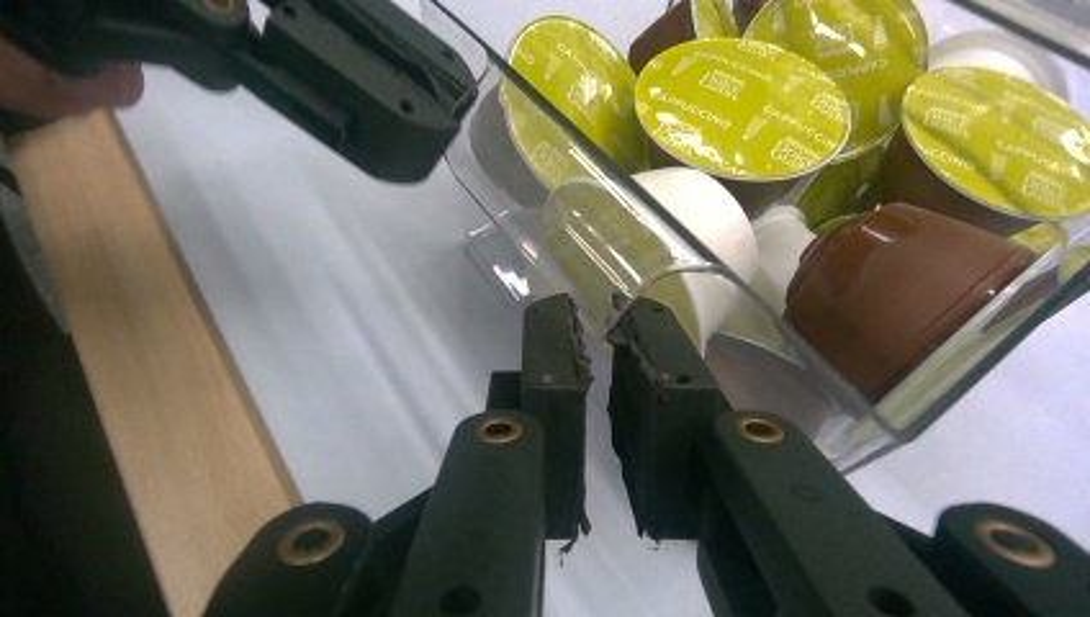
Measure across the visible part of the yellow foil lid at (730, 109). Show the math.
Actual size ≈ 5.2 cm
Endpoints: (636, 109), (847, 109)
Size in pixels = 847 - 636 = 211 px
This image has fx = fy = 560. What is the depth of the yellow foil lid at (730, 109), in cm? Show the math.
Distance from the camera = focal length × actual size / size in pixels = 560 × 5.2 / 211 = 13.8 cm
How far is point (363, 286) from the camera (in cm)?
20.8
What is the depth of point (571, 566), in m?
0.158
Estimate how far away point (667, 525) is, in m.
0.072
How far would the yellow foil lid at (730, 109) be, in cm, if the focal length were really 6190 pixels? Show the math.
Distance from the camera = focal length × actual size / size in pixels = 6190 × 5.2 / 211 = 152.5 cm
